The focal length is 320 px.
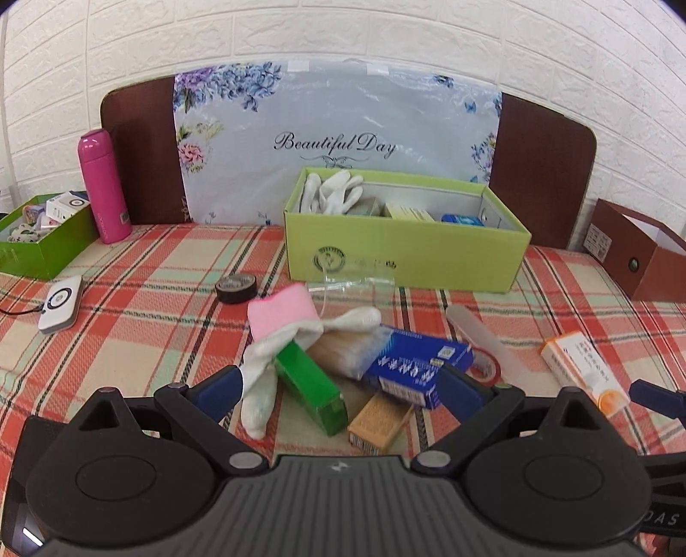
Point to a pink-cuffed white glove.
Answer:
(283, 315)

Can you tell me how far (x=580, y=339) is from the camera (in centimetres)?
28.7

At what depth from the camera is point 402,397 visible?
0.212 metres

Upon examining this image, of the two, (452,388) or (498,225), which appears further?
(498,225)

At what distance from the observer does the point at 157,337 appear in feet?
0.950

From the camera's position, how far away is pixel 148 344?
28.0 cm

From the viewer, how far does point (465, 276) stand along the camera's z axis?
35.7 cm

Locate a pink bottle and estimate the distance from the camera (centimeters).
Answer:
(103,189), 39.4 centimeters

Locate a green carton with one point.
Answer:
(311,386)

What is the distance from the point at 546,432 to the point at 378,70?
1.460 feet

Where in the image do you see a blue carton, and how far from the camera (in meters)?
(420, 360), 0.221 meters

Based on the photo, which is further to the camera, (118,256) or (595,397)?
(118,256)

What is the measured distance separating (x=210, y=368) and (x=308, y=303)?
112 millimetres

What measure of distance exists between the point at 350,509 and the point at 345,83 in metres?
0.452

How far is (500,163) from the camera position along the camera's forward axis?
422mm

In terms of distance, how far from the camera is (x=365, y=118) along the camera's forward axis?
0.396 meters

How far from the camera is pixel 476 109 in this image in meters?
0.376

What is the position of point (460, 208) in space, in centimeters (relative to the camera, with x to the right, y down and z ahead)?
(19.1, -12.7, 46.1)

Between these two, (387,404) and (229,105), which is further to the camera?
(229,105)

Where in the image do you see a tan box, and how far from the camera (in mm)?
(377, 422), 213 mm

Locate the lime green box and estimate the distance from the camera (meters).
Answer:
(403, 253), 0.341 meters

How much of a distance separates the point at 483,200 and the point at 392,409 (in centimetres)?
36.5

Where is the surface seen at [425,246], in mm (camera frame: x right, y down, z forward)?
(93, -47, 333)
